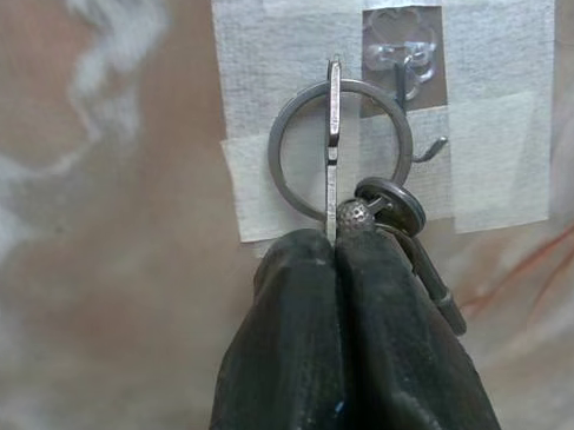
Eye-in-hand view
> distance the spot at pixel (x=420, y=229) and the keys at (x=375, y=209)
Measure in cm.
About 1.6 centimeters, straight-line.
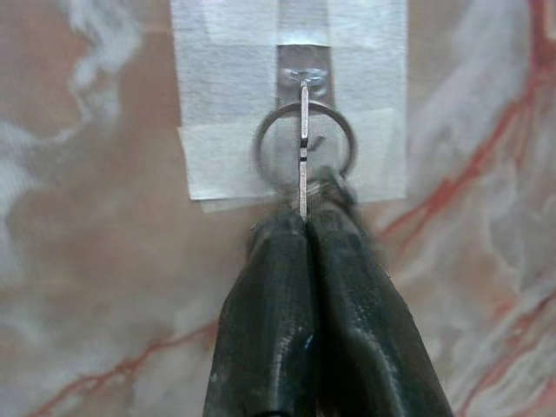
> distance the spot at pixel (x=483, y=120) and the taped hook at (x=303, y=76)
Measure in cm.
About 10.3 centimeters, straight-line.
